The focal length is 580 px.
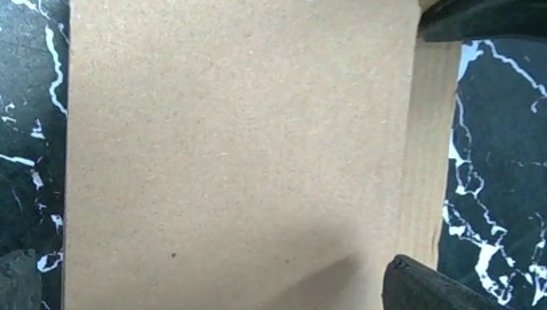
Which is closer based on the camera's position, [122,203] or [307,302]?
[122,203]

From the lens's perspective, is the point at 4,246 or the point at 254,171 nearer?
the point at 254,171

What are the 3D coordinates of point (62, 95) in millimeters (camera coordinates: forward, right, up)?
(179, -67, 19)

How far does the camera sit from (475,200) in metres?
0.250

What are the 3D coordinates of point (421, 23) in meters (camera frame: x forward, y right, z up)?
(0.201, 0.049, 0.043)

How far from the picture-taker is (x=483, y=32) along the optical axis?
199 mm

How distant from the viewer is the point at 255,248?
0.151 meters

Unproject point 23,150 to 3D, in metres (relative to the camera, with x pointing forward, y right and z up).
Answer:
(0.176, -0.078, 0.001)

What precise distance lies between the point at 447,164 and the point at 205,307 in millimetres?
127

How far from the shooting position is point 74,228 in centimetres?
13.5

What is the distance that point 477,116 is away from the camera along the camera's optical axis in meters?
0.246

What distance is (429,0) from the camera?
0.640ft

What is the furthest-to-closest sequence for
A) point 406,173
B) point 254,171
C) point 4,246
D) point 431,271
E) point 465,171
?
point 465,171
point 406,173
point 4,246
point 254,171
point 431,271

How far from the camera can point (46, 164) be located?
0.179 meters

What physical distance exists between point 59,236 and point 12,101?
4.5 cm

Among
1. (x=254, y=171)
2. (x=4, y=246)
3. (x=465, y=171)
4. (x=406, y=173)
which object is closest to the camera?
(x=254, y=171)

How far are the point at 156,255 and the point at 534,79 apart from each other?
18.8 cm

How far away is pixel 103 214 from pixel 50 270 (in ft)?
0.197

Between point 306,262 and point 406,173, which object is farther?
point 406,173

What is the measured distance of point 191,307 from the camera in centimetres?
14.6

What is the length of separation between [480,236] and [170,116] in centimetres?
16.6

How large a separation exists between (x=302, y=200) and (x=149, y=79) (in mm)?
51

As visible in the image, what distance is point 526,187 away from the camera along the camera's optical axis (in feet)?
0.855
